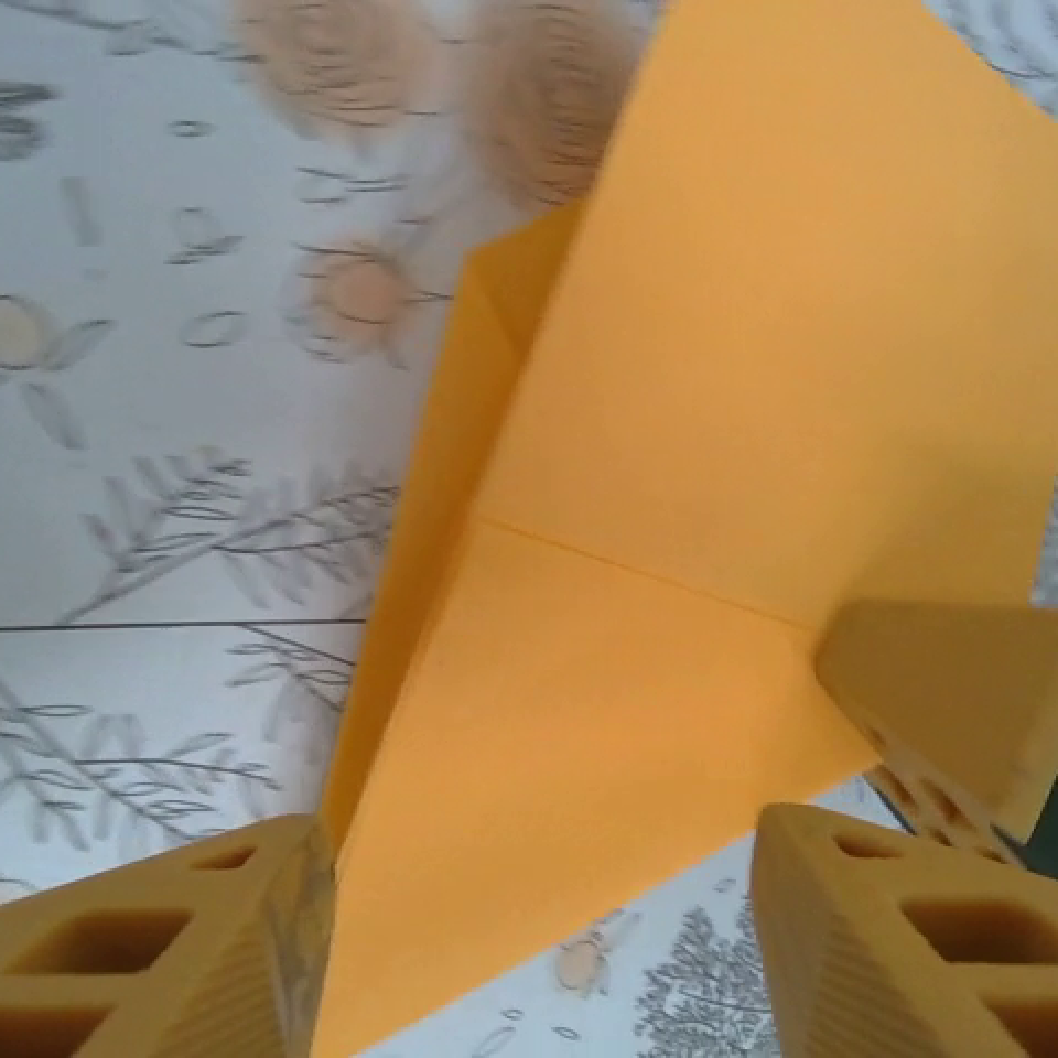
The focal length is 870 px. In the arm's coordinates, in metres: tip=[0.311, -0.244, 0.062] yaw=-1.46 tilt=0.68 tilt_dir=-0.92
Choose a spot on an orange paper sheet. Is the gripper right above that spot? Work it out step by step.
Orange paper sheet: at (801, 369)
Going straight down, the gripper lands at: (405, 758)
Error right in the picture ≈ 0.062 m
Error up in the picture ≈ 0.054 m
Picture right, in the arm's axes = (cos(yaw), sin(yaw)) = (cos(-1.46), sin(-1.46)) = (0.111, -0.994)
Picture up, in the arm's axes = (-sin(yaw), cos(yaw)) = (0.994, 0.111)
Move = error right × picture right + error up × picture up = 0.062 × (0.111, -0.994) + 0.054 × (0.994, 0.111) = (0.061, -0.056) m
New position = tip + move = (0.311, -0.244) + (0.061, -0.056) = (0.372, -0.300) m
Length of the move = √(0.061² + (-0.056)²) = 0.083 m
Lined up (within 0.02 m)? 0.083 ≥ 0.02, so no
